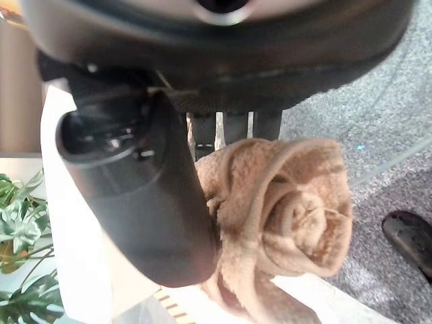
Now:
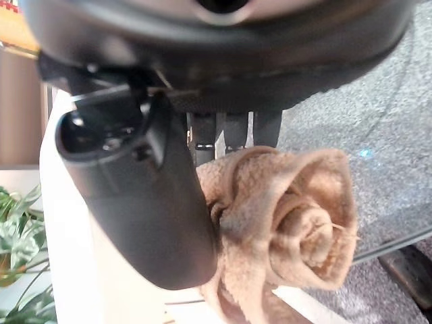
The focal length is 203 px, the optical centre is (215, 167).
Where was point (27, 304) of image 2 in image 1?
[30, 287]
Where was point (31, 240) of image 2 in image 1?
[33, 224]
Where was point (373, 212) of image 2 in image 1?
[378, 184]
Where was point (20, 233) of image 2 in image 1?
[22, 218]
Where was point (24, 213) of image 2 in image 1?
[26, 198]
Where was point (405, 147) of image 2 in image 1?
[411, 116]
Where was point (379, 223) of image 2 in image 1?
[384, 195]
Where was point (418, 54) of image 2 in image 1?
[423, 20]
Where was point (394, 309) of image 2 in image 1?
[399, 282]
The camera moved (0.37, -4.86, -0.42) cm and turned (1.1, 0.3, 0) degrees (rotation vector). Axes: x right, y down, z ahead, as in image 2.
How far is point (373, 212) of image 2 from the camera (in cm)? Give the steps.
Match in image 1: (378, 184)
Lens distortion: small
Corrected for the turn = (378, 184) rotated by (-1.1, -0.3, 0) degrees = (377, 188)
Disparity in y = 188 - 212 = -24 px
Pixels from centre = 188 - 167 = 21 px
Depth = (focal length × move down - pixels from centre × move ahead) / disparity = (203 × (-4.86) - 21 × (-0.42)) / (-24) = (-986.58 - (-8.82)) / (-24) = -977.76 / (-24) = 40.7 cm
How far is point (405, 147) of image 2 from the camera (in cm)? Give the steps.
Match in image 1: (411, 116)
Lens distortion: small
Corrected for the turn = (411, 116) rotated by (-1.1, -0.3, 0) degrees = (408, 120)
Disparity in y = 120 - 147 = -27 px
Pixels from centre = 120 - 167 = -47 px
Depth = (focal length × move down - pixels from centre × move ahead) / disparity = (203 × (-4.86) - (-47) × (-0.42)) / (-27) = (-986.58 - 19.74) / (-27) = -1006.32 / (-27) = 37.3 cm
